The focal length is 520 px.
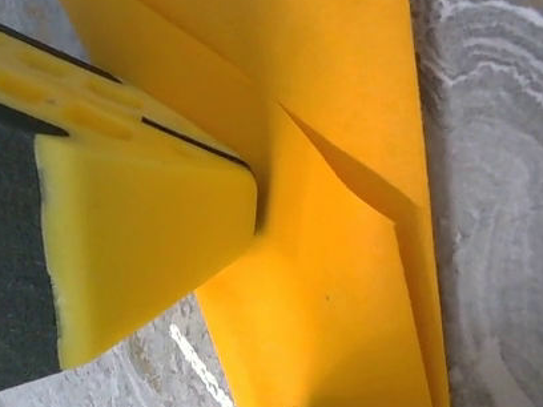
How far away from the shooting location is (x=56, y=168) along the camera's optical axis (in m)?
0.07

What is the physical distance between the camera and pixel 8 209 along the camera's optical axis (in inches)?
2.58

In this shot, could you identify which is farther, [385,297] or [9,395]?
[9,395]

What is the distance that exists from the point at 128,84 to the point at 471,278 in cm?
7.8

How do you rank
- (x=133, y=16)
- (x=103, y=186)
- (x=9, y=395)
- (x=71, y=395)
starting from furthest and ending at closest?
(x=9, y=395) → (x=71, y=395) → (x=133, y=16) → (x=103, y=186)

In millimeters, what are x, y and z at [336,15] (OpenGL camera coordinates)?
(10, 29, -84)

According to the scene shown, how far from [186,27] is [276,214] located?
0.142 feet

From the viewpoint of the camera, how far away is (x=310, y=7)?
8.6cm

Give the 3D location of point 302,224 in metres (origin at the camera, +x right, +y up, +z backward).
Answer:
(0.005, -0.004, -0.089)

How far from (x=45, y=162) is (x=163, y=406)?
7.7 cm

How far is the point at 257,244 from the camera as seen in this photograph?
96 mm

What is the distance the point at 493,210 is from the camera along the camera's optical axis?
72 millimetres

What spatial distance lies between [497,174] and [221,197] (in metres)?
0.04

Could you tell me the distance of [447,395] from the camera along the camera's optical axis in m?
0.07

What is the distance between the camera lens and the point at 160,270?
8.0cm

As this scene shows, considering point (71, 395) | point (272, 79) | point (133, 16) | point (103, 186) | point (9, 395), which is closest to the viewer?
point (103, 186)

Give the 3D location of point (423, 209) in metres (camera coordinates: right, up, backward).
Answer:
(0.022, -0.001, -0.076)

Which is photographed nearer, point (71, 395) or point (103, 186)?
point (103, 186)

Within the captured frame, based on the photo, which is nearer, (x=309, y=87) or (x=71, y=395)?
(x=309, y=87)

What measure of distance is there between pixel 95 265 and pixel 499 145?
58 mm

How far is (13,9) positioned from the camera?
0.514 feet

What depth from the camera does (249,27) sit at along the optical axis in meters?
0.10
